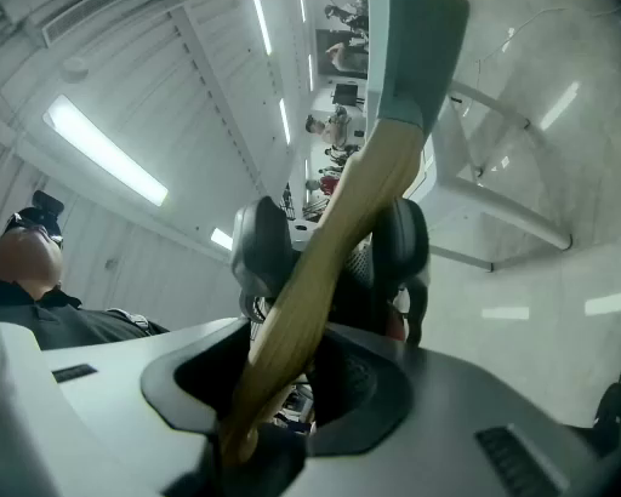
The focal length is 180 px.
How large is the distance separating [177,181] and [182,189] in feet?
0.476

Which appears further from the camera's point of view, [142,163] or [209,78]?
[209,78]

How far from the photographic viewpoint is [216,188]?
2.702m

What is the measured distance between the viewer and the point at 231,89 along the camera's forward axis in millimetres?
2094

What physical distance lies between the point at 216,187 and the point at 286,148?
129.15 inches

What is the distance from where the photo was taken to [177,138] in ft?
5.268

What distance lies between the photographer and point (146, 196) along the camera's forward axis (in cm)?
114.9

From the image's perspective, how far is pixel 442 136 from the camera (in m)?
0.467

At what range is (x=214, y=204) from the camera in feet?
9.046

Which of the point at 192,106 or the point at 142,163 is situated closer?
the point at 142,163

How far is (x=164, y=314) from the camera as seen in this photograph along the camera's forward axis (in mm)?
2175

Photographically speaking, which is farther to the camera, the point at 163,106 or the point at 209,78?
the point at 209,78

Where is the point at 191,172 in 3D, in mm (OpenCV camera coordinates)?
(-1607, -1024, 2025)

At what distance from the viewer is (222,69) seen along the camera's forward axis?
174.8 cm

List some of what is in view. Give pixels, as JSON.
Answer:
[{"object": "pan", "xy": [410, 33]}, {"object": "handle", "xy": [335, 233]}]

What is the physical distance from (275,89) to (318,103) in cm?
175.8

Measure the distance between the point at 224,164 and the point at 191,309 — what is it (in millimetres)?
2684

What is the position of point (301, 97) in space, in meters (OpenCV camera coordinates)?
(-0.133, -4.629, 4.579)
